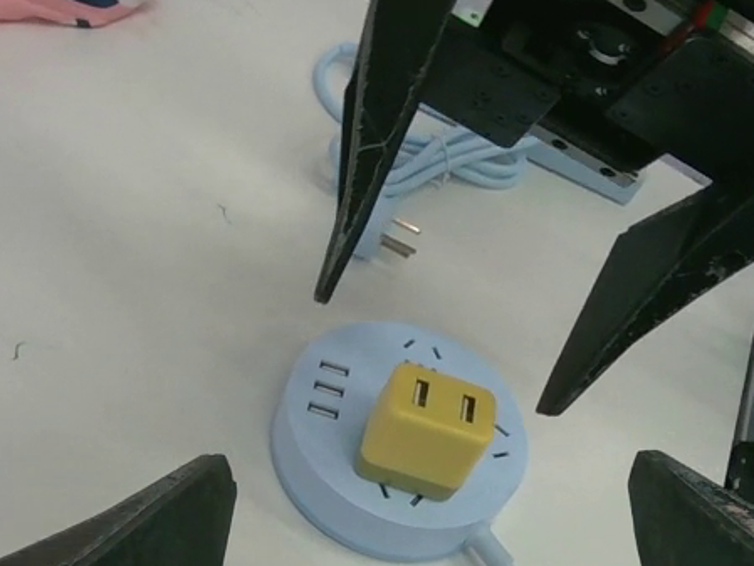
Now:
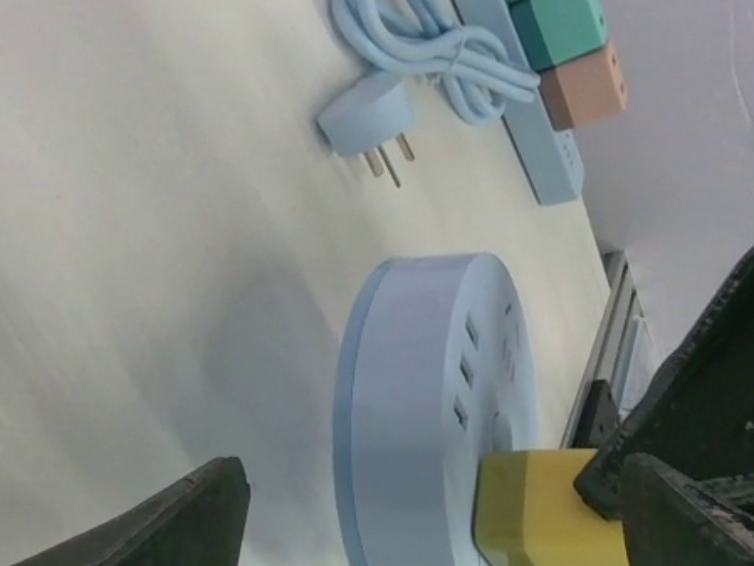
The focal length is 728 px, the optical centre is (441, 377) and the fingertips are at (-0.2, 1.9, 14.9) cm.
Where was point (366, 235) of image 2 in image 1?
[415, 294]
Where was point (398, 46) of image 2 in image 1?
[390, 174]
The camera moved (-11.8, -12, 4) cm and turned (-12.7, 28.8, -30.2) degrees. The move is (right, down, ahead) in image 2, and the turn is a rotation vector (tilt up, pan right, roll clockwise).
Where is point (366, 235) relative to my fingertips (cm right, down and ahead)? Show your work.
Same point in image 1: (415, 294)
Lens distortion: small
Corrected for the turn = (415, 294) rotated by (12.7, -28.8, 30.2) degrees = (120, -8)
Shift in x = 120 - 366 = -246 px
Pixels from centre = 120 - 441 = -321 px
Depth = (focal length · move right - pixels from centre · move ahead) / shift = (728 · (-11.8) - (-321) · 4) / (-246) = (-8590.4 - (-1284)) / (-246) = -7306.4 / (-246) = 29.7 cm
Right of the camera = (x - centre x) · depth / focal length = (366 - 441) · 29.7 / 728 = -3.1 cm
Down from the camera = (y - centre y) · depth / focal length = (235 - 377) · 29.7 / 728 = -5.8 cm
Offset = (right, down, depth) - fingertips = (-3.1, -5.8, 29.7) - (-0.2, 1.9, 14.9) = (-2.9, -7.7, 14.8) cm
Between the fingers? no
